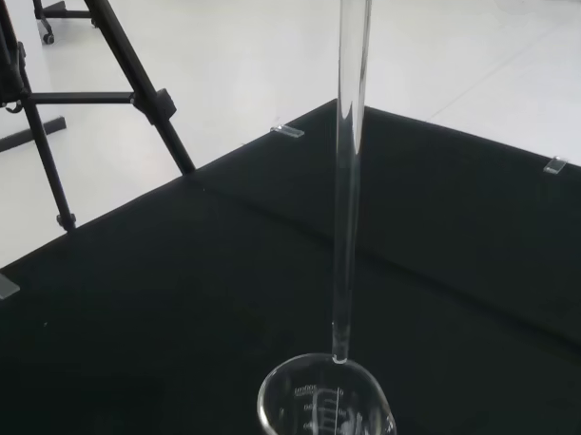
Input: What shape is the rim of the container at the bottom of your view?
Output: Round, with a spout
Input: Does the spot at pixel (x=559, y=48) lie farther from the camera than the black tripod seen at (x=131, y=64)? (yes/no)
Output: yes
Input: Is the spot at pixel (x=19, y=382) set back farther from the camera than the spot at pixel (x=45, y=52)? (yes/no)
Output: no
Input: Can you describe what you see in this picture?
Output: A clear rod stands upright above a clear measuring container on a black-covered surface, with black tripod legs and a pale floor behind.
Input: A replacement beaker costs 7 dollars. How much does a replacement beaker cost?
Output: 7 dollars
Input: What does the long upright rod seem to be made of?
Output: It seems to be made of clear glass or plastic.
